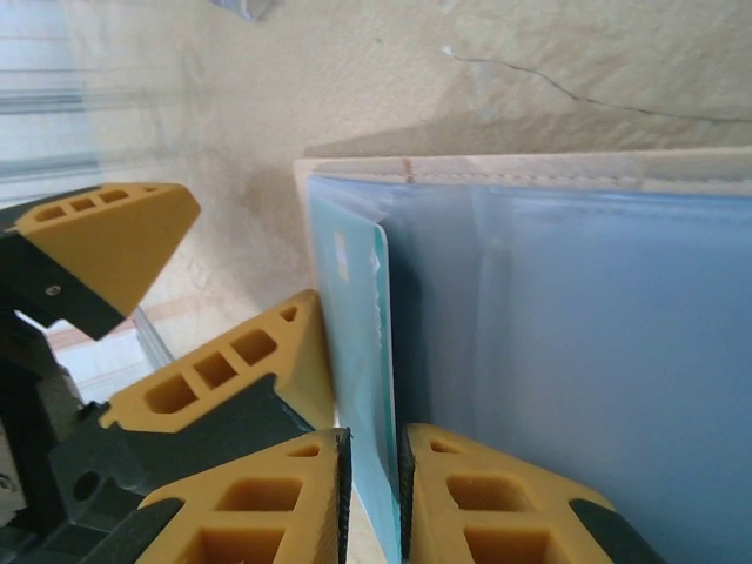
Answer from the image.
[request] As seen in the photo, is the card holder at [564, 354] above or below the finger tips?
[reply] above
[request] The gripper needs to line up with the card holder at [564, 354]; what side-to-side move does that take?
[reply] right: 31 millimetres
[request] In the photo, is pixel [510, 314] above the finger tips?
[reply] yes
